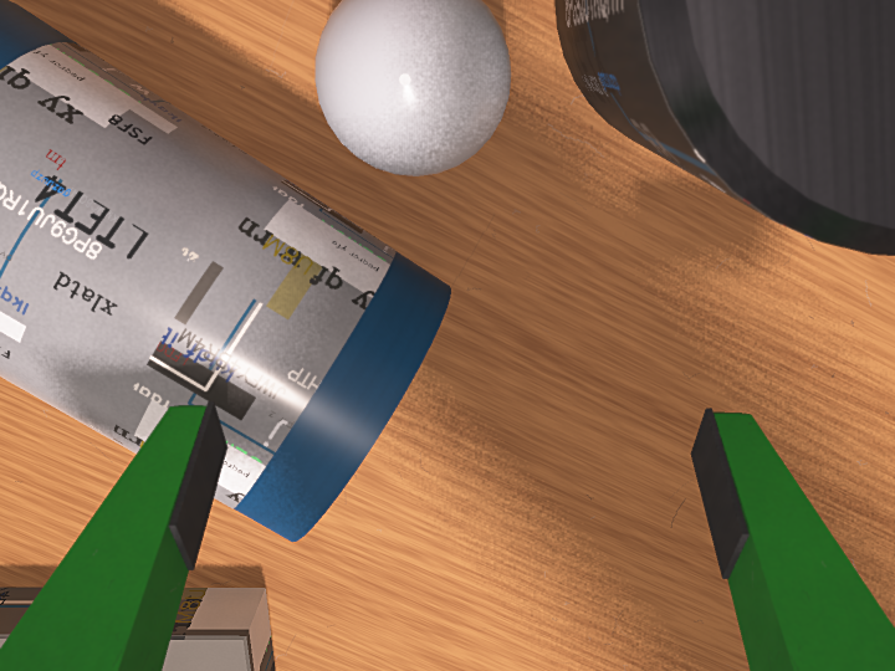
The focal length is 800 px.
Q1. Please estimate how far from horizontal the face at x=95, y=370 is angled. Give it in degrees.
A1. 10°

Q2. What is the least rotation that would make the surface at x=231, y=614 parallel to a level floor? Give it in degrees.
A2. 90°

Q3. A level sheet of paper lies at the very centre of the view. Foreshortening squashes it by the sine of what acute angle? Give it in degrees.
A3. 70°

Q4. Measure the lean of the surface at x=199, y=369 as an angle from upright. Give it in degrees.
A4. 80°

